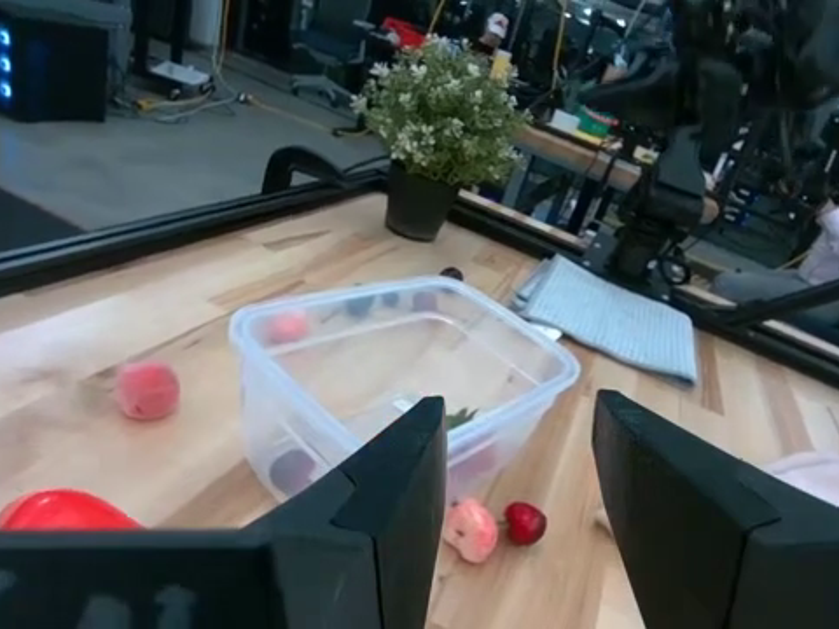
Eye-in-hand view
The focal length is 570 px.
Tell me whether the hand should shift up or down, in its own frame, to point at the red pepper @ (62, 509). Down.
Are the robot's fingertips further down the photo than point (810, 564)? No.
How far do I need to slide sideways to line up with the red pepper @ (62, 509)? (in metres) Left: 0.149 metres.
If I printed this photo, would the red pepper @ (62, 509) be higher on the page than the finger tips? No.
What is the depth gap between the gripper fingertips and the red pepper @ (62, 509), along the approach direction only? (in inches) 2.4 inches.
